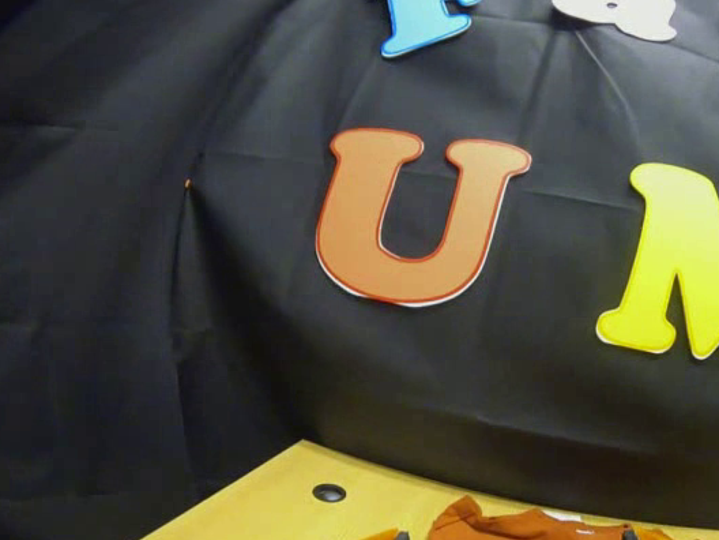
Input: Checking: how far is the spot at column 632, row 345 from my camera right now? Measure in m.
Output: 0.491 metres
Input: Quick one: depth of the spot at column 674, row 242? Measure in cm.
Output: 48.0 centimetres
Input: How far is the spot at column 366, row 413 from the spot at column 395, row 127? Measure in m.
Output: 0.537 metres
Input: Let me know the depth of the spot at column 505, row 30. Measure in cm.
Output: 68.7 centimetres
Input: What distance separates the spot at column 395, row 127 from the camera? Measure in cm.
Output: 70.7 centimetres
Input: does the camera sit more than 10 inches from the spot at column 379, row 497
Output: Yep
